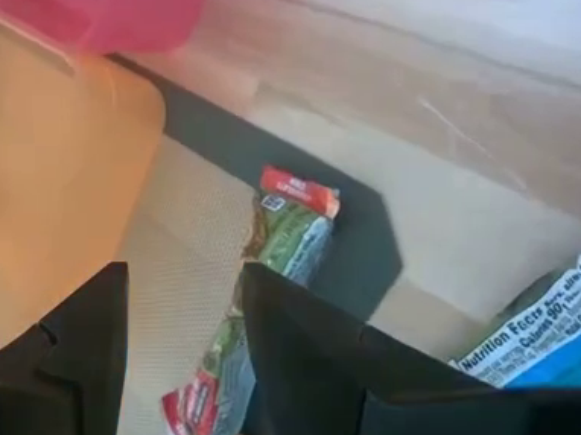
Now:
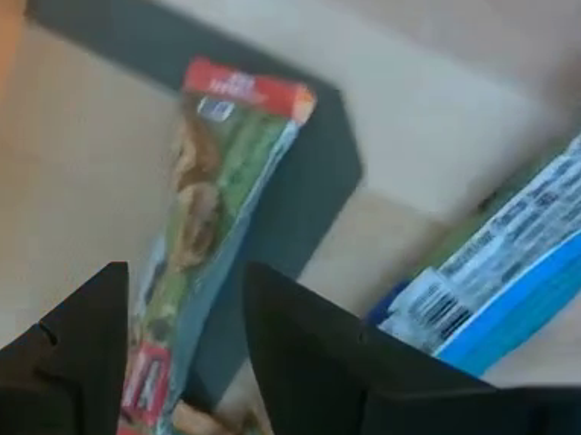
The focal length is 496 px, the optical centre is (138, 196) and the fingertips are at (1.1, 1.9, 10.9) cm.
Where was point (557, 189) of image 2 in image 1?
[563, 301]
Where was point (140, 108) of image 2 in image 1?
[235, 201]
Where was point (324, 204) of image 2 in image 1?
[370, 291]
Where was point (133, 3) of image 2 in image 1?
[234, 124]
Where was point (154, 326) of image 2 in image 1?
[206, 359]
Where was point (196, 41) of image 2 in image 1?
[276, 154]
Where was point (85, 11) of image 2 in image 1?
[201, 129]
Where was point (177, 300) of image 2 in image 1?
[223, 343]
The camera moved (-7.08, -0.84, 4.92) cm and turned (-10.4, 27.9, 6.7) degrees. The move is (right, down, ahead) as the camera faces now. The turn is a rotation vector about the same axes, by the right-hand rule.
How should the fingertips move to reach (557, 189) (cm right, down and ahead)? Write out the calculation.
Same point in image 1: (563, 301)
Lens distortion: small
Without the rotation = (563, 301) rotated by (10.4, -27.9, -6.7) degrees = (249, 169)
Shift in x = 249 - 557 = -308 px
Pixels from centre = 249 - 138 = 111 px
Depth = (focal length * move right - pixels from centre * move ahead) / shift = (496 * (-7.08) - 111 * 4.92) / (-308) = (-3511.68 - 546.12) / (-308) = -4057.8 / (-308) = 13.2 cm
Right of the camera = (x - centre x) * depth / focal length = (557 - 138) * 13.2 / 496 = 11.2 cm
Down from the camera = (y - centre y) * depth / focal length = (189 - 196) * 13.2 / 496 = -0.2 cm
Offset = (right, down, depth) - fingertips = (11.2, -0.2, 13.2) - (1.1, 1.9, 10.9) = (10.1, -2.1, 2.3) cm
Between the fingers? no
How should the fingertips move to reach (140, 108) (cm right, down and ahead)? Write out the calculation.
Same point in image 1: (235, 201)
Lens distortion: small
Without the rotation = (235, 201) rotated by (10.4, -27.9, -6.7) degrees = (-18, 110)
Shift in x = -18 - 140 = -158 px
Pixels from centre = -18 - 138 = -156 px
Depth = (focal length * move right - pixels from centre * move ahead) / shift = (496 * (-7.08) - (-156) * 4.92) / (-158) = (-3511.68 - (-767.52)) / (-158) = -2744.16 / (-158) = 17.4 cm
Right of the camera = (x - centre x) * depth / focal length = (140 - 138) * 17.4 / 496 = 0.1 cm
Down from the camera = (y - centre y) * depth / focal length = (108 - 196) * 17.4 / 496 = -3.1 cm
Offset = (right, down, depth) - fingertips = (0.1, -3.1, 17.4) - (1.1, 1.9, 10.9) = (-1.0, -5.0, 6.5) cm
Between the fingers? no
